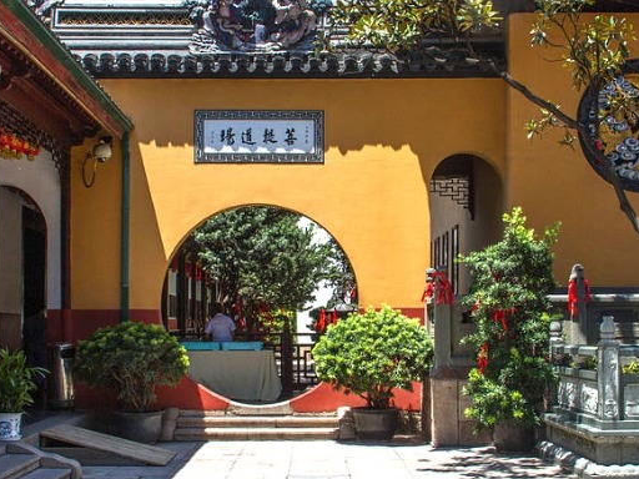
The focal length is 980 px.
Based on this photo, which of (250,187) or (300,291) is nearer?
(250,187)

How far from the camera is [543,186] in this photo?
1055 centimetres

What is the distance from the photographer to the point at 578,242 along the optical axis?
1051 centimetres

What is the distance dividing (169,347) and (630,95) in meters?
5.39

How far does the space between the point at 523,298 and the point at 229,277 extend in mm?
12029

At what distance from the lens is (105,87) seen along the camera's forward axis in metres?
11.2

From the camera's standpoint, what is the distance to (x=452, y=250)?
52.9 ft

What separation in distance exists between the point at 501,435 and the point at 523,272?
158 cm

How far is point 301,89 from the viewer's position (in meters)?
11.1

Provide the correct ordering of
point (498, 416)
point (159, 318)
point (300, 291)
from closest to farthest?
point (498, 416), point (159, 318), point (300, 291)

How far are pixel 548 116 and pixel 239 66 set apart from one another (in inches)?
140

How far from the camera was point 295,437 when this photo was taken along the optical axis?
10412mm

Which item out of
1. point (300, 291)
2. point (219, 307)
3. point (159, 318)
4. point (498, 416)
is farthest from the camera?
point (300, 291)

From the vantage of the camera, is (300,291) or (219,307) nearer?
(219,307)

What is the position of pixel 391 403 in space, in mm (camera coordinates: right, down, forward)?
(769, 1762, 10555)

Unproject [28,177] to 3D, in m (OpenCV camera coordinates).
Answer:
(-3.18, -0.67, 10.73)

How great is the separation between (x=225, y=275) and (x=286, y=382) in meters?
6.63

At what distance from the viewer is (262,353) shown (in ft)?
40.1

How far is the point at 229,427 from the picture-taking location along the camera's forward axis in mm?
10521

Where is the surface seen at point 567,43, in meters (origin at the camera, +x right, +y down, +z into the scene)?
(2.66, -2.11, 10.66)

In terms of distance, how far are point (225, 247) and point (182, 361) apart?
10106 mm

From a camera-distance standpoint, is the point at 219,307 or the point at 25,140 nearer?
the point at 25,140

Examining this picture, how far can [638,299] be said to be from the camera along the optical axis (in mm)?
9415
